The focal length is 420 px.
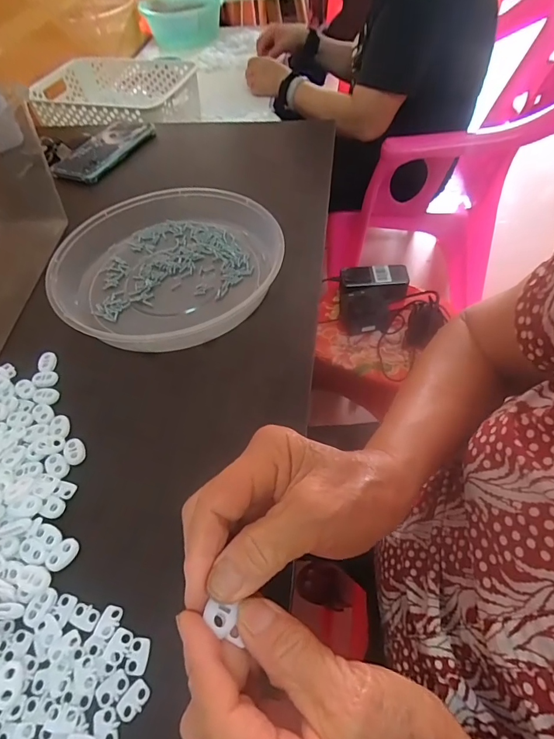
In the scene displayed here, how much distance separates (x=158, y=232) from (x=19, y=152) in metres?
0.353

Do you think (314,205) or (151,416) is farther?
(314,205)

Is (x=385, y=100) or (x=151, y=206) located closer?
(x=151, y=206)

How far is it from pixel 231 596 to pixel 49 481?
0.201 m

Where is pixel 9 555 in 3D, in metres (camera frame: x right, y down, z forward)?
(-0.182, 0.126, 0.285)

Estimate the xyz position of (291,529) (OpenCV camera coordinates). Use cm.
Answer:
(0.7, 7.0, 18.4)

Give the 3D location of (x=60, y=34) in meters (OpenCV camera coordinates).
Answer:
(-0.747, -1.154, 1.435)

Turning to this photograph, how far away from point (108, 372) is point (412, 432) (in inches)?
10.73

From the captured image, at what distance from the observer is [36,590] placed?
0.268m

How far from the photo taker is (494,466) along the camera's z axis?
244 mm

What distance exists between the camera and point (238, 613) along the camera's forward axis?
189mm

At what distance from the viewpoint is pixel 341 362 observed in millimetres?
767

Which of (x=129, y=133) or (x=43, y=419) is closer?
(x=43, y=419)

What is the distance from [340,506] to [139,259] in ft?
1.295

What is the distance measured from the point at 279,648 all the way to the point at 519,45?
1.487 m

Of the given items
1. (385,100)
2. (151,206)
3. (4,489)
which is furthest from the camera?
(385,100)

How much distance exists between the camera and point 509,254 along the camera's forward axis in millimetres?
1691

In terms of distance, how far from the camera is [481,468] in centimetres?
25.2

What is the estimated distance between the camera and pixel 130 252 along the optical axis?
489 mm

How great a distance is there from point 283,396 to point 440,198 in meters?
1.030

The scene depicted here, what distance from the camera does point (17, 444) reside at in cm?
33.8

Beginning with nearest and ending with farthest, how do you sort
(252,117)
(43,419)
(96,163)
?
1. (43,419)
2. (96,163)
3. (252,117)

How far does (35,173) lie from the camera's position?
604 millimetres
